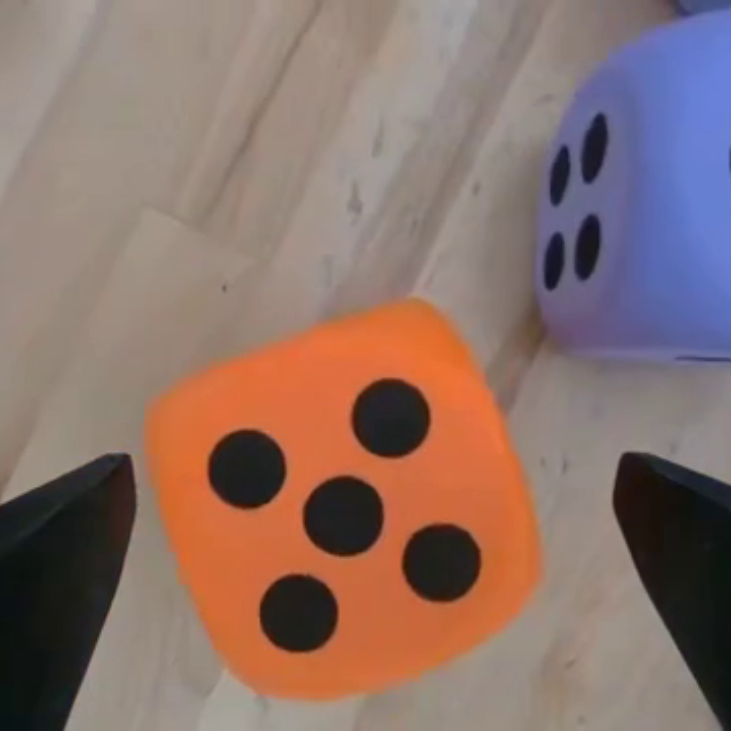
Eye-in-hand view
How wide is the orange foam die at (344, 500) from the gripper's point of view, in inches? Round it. 3 in.
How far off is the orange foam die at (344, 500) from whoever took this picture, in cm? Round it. 14 cm.
